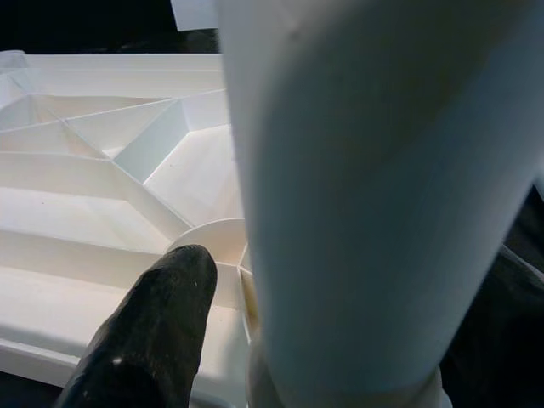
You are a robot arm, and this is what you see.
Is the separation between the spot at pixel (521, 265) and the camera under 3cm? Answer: no
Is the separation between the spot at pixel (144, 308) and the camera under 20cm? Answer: yes
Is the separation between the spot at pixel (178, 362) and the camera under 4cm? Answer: no
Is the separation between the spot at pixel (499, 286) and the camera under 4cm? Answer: no
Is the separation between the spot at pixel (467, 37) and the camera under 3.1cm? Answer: no
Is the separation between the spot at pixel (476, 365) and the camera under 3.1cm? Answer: no
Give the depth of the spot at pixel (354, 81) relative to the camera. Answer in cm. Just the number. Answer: 7.3
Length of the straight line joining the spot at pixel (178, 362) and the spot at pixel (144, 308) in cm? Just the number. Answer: 1.2
